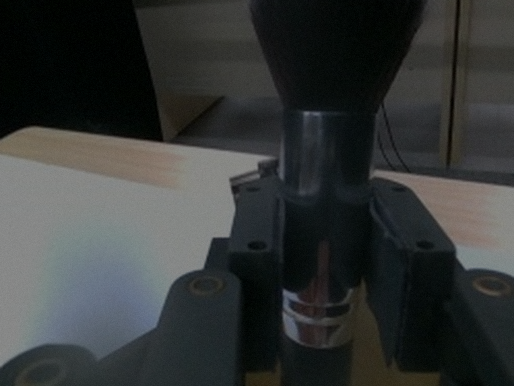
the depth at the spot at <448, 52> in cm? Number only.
127.6
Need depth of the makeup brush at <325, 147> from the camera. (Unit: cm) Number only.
7.4
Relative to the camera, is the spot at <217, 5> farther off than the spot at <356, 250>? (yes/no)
yes
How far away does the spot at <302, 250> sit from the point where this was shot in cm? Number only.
8.1
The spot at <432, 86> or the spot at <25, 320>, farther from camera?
spot at <432, 86>
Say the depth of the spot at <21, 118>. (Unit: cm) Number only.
142.6
